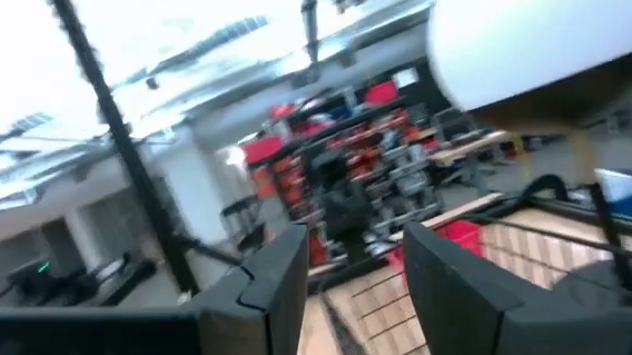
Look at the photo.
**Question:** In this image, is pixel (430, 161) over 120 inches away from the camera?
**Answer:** no

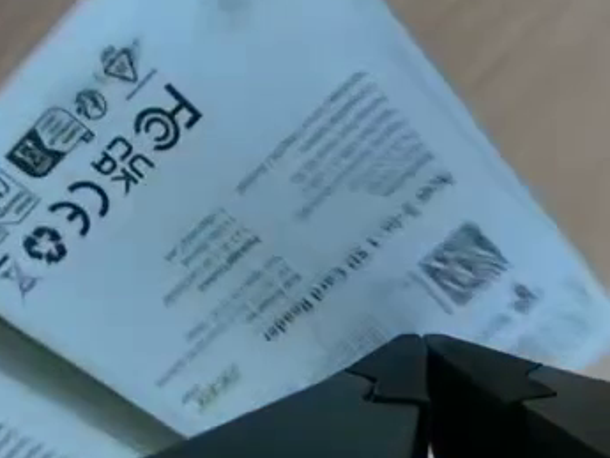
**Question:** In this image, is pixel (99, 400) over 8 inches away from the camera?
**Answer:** no

